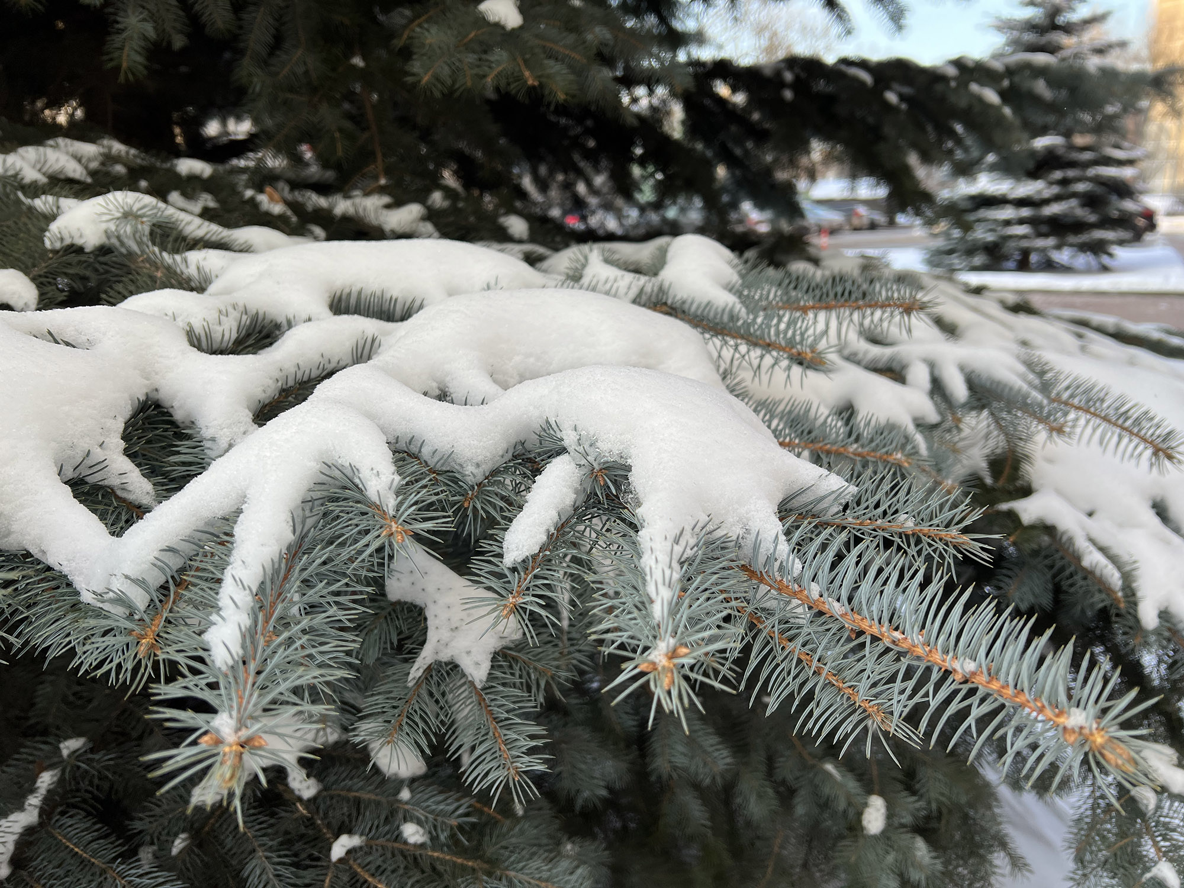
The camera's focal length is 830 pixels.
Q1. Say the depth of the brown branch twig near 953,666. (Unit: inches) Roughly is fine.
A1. ~13in

